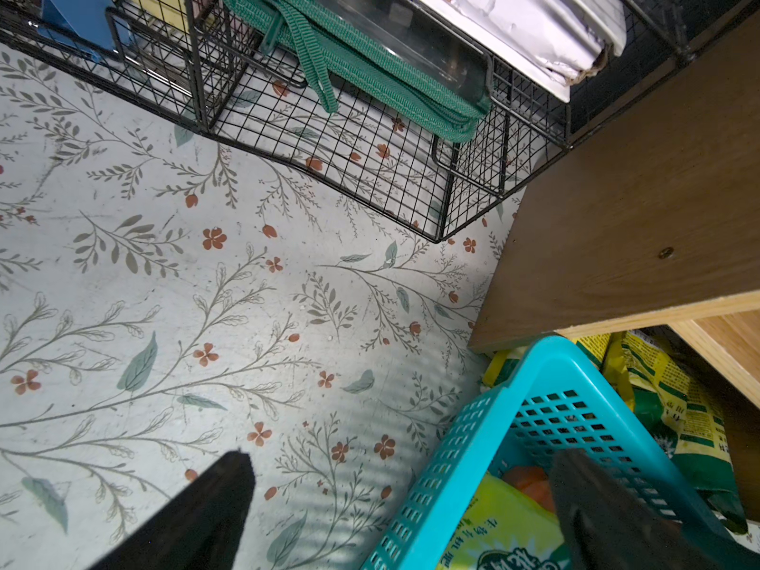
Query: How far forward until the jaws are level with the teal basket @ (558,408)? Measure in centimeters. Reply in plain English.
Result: 11.3 centimetres more.
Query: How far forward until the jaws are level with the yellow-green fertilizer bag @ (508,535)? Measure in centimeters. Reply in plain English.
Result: 5.5 centimetres more.
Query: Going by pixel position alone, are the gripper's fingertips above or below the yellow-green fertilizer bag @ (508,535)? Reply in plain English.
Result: In the picture, the gripper's fingertips are above the yellow-green fertilizer bag @ (508,535).
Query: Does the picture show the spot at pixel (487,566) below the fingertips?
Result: Yes.
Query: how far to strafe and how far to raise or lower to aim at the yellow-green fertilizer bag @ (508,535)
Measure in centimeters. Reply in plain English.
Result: Move 7.2 centimetres to the right and 14.4 centimetres down to align with the yellow-green fertilizer bag @ (508,535).
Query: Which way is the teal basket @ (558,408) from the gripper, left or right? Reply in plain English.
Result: I'm going with right.
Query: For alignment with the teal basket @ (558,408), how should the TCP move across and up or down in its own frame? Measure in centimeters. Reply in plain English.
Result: The alignment correction needed for the teal basket @ (558,408) in the gripper's frame is 12.1 centimetres to the right and 9.9 centimetres down.
